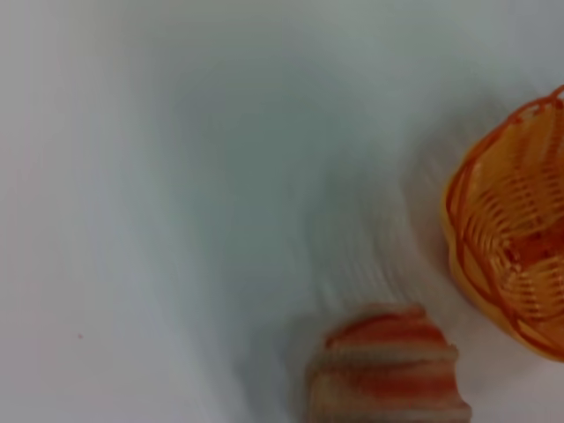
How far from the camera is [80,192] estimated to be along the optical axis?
0.634ft

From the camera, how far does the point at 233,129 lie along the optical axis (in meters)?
0.227

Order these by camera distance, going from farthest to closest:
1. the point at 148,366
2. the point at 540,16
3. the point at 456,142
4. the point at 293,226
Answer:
the point at 540,16, the point at 456,142, the point at 293,226, the point at 148,366

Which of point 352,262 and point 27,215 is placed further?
point 352,262

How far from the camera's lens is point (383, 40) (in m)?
0.281

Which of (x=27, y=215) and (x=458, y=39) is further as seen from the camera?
(x=458, y=39)

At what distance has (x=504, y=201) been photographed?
9.75 inches

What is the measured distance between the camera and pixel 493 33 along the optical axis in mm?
319

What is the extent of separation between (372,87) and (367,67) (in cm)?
1.1

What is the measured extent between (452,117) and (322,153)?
85 millimetres

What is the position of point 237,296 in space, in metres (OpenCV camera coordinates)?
(-0.015, 0.031, 0.204)

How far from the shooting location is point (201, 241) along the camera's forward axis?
205 millimetres

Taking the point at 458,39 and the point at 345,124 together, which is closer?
the point at 345,124

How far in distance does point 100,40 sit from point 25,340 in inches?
4.66

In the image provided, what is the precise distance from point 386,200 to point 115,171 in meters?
0.121

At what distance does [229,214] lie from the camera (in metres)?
0.214

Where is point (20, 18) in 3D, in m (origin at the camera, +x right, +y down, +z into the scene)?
(-0.097, -0.074, 0.205)

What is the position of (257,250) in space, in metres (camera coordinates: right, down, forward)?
(-0.007, 0.015, 0.214)

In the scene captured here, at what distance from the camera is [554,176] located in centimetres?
25.9

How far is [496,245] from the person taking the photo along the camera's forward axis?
240mm

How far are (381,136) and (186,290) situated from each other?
0.403ft

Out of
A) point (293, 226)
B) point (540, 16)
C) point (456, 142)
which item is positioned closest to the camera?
point (293, 226)

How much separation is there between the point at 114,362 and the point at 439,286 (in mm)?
143
